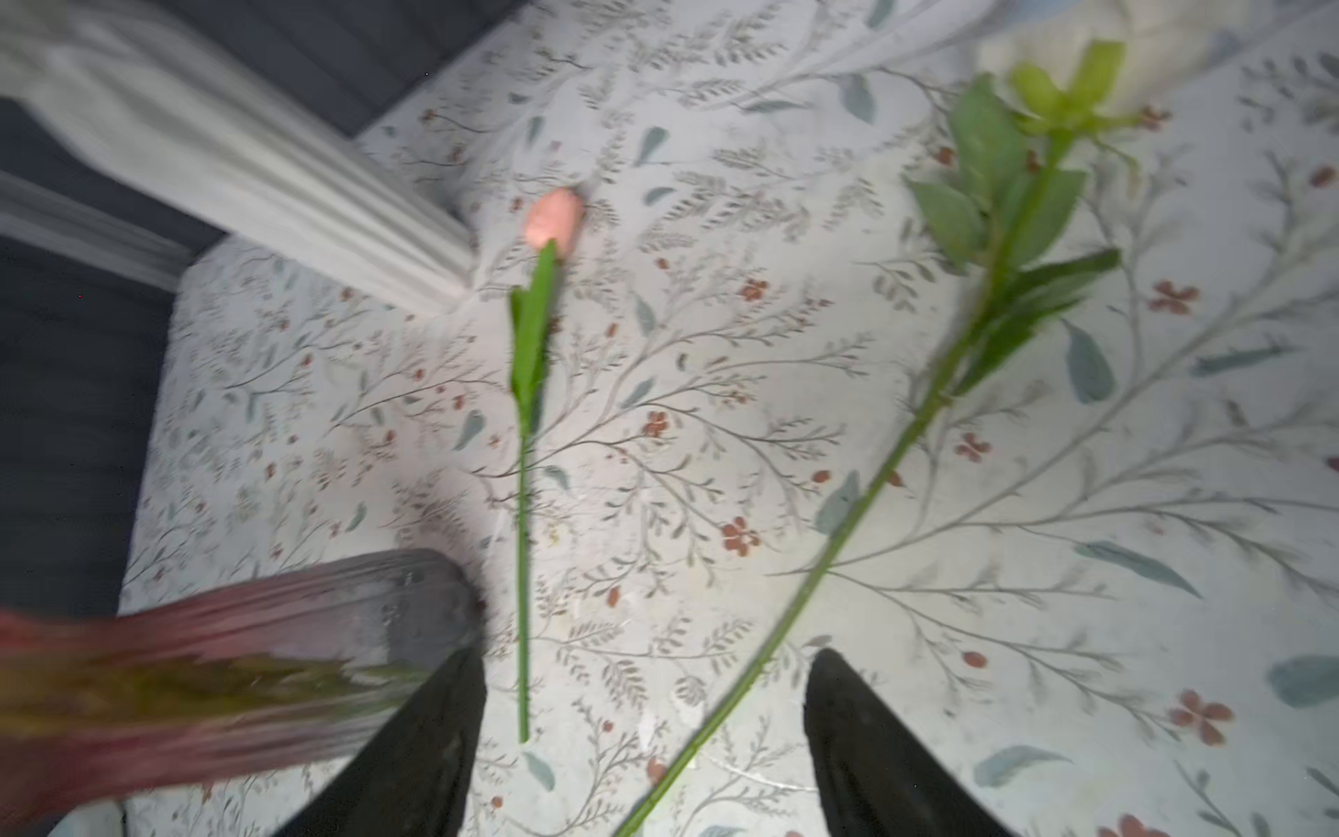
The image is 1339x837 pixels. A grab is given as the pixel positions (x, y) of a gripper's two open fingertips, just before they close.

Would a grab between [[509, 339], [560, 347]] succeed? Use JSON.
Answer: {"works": true}

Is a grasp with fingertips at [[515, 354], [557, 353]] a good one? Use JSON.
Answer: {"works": true}

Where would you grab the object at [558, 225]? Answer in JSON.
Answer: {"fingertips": [[504, 315], [566, 312]]}

